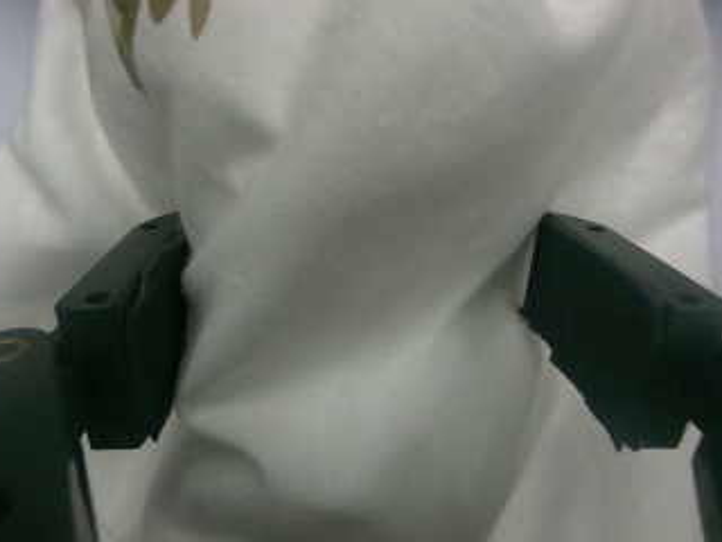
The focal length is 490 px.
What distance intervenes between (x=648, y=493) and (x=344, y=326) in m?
0.099

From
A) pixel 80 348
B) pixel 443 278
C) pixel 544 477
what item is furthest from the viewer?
pixel 544 477

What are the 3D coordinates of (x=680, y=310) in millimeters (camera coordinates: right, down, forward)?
(49, 6, 77)

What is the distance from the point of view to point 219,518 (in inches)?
3.65

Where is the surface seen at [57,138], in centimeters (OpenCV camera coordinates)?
(-8.1, -3.5, 12.6)

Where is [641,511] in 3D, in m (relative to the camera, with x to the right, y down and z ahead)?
(0.075, 0.064, 0.134)

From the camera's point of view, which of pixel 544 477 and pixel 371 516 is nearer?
pixel 371 516

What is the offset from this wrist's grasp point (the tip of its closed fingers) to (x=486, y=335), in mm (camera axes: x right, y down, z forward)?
(30, 19, 7)

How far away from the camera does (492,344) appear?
4.59 inches

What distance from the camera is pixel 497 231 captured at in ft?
0.327

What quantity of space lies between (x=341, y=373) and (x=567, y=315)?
0.157ft

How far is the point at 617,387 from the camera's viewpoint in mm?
90

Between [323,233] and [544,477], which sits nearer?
[323,233]

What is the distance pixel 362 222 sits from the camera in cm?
8.2

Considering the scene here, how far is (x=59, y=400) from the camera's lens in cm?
6.4

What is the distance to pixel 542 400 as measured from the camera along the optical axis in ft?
0.450

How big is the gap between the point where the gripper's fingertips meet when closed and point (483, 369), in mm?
40

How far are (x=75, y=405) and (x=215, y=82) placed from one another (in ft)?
0.180

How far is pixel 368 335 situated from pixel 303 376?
0.015 m

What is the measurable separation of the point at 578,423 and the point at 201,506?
10.2cm

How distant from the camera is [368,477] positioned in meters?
0.090

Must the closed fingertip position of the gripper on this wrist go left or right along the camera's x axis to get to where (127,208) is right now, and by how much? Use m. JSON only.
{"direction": "left", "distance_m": 0.059}

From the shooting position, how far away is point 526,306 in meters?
0.121

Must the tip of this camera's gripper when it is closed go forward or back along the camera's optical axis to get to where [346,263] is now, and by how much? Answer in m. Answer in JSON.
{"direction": "back", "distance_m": 0.022}

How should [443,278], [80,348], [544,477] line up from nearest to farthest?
[80,348] → [443,278] → [544,477]

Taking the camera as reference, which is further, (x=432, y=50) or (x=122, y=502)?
(x=122, y=502)
